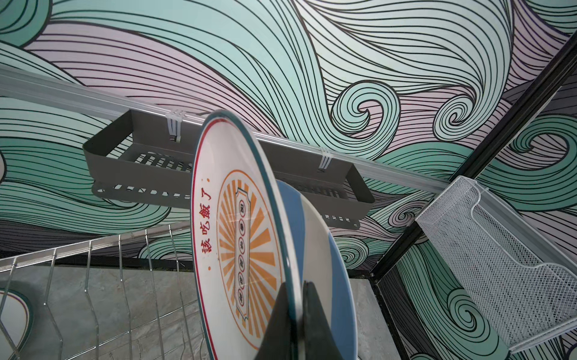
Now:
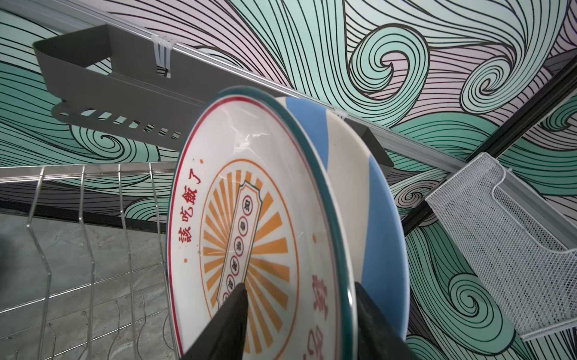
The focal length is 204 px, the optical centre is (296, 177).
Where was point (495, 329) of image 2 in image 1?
[493, 343]
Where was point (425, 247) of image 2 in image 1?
[423, 264]
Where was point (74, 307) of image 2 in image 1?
[98, 350]
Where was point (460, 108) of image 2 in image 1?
[435, 138]
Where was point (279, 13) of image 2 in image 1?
[267, 81]
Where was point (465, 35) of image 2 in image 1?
[428, 82]
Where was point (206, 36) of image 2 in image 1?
[207, 104]
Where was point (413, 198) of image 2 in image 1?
[406, 217]
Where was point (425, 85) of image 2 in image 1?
[400, 122]
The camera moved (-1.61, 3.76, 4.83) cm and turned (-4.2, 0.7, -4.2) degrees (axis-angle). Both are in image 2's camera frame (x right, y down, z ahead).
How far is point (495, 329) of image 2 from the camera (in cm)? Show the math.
Same point in image 1: (493, 343)
Lens distortion: small, but non-square pixels can throw off triangulation
Depth by eye: about 41.1 cm
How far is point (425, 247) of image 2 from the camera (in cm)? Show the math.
Same point in image 1: (423, 264)
Lens distortion: small
With the camera's turn undone = (423, 264) rotated by (4.2, -0.7, 4.2) degrees = (410, 255)
Parallax in x = 410 - 425 = -15 px
Pixels from centre = 410 - 296 = 114 px
Depth = (focal length * move right - pixels from centre * move ahead) / parallax = (204 * (-1.61) - 114 * 4.83) / (-15) = (-328.44 - 550.62) / (-15) = -879.06 / (-15) = 58.6 cm
